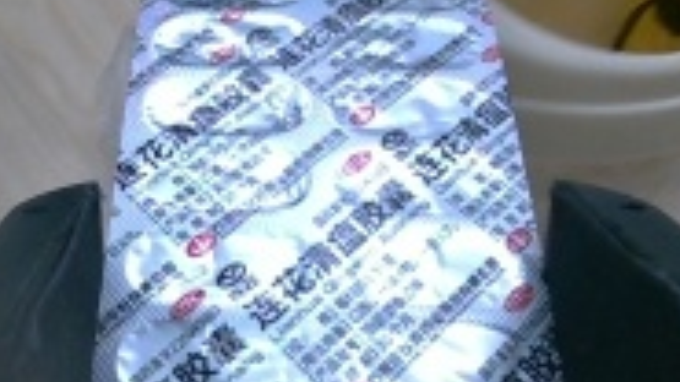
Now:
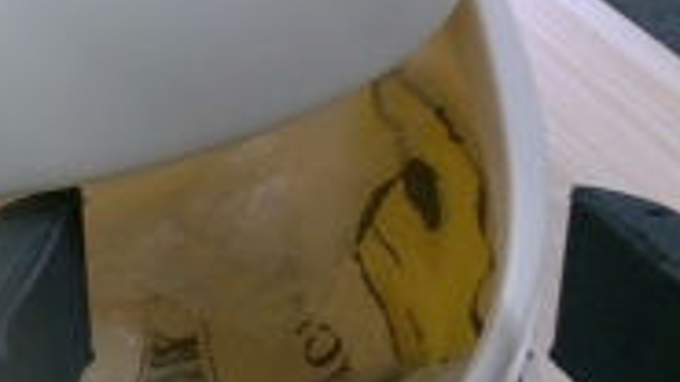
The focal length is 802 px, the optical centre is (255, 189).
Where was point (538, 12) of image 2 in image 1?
out of view
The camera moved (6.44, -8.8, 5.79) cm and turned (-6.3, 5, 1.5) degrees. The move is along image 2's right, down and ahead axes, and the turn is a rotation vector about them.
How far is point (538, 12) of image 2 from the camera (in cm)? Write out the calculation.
Same point in image 1: out of view, so can't triangulate
Depth ≈ 37.3 cm
